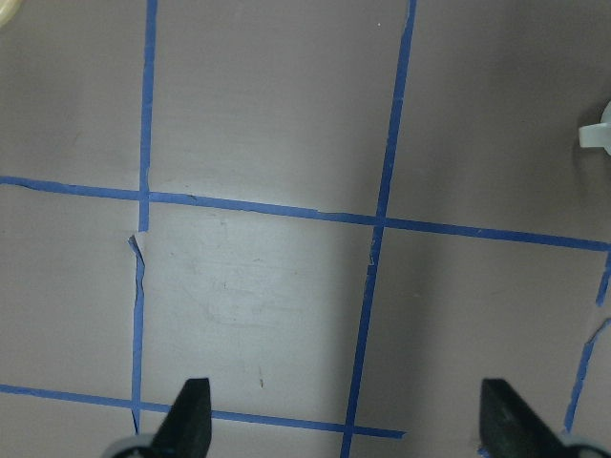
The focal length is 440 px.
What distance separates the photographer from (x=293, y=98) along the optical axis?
0.429 metres

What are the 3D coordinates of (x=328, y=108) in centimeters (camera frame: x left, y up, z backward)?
(-2.0, 11.9, -43.0)

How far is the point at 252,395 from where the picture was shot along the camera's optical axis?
1.612 feet

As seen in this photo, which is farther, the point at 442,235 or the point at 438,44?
the point at 442,235

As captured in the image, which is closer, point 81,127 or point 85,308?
point 81,127

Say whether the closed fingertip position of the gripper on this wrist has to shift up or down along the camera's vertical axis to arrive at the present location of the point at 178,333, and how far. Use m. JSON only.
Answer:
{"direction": "down", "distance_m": 0.054}

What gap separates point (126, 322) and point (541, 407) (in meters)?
0.464

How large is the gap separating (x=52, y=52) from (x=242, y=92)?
0.186 meters

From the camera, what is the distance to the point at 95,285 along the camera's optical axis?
470 millimetres

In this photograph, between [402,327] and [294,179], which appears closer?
[294,179]

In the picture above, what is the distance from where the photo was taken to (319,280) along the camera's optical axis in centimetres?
46.4

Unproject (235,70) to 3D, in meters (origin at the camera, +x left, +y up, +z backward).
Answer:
(0.070, 0.154, -0.425)

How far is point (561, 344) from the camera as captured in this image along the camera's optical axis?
472mm

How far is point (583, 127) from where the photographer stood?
0.411 meters

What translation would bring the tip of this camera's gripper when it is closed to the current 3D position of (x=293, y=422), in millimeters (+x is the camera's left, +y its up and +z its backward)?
(29, -158, -337)

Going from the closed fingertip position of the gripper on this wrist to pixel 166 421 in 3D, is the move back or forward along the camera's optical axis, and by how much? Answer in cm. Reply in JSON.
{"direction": "back", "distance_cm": 4.2}

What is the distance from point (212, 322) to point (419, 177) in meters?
0.264

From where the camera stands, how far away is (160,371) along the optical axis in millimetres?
488

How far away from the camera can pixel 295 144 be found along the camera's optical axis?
1.435 ft

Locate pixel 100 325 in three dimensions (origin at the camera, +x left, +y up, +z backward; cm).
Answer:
(22.4, -10.3, -47.9)

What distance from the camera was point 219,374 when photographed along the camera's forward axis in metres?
0.487

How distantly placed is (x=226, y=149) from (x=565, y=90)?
1.088ft

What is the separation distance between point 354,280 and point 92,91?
0.322 m

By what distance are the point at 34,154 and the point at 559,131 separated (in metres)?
0.520

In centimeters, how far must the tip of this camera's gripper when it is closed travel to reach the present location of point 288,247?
30.2
